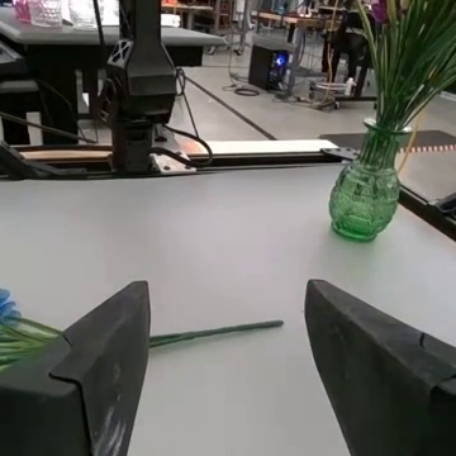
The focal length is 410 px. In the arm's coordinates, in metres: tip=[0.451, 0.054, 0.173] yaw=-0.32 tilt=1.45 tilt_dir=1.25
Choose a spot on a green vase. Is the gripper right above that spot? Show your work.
Green vase: pixel (362, 191)
Spot straight below the gripper: below the image
Gap right in the image ≈ 0.185 m
Gap up in the image ≈ 0.335 m
Image right, in the arm's axes = (cos(yaw), sin(yaw)) = (cos(-0.32), sin(-0.32)) = (0.949, -0.315)
Image up, in the arm's axes = (-sin(yaw), cos(yaw)) = (0.315, 0.949)
Move = gap right * image right + gap up * image up = 0.185 * (0.949, -0.315) + 0.335 * (0.315, 0.949) = (0.281, 0.260) m
Goal = tip + move = (0.451, 0.054) + (0.281, 0.260) = (0.732, 0.314) m
Distance to move = sqrt(0.281^2 + 0.260^2) = 0.383 m
Lined up (within 0.02 m)? 0.383 >= 0.02, so no
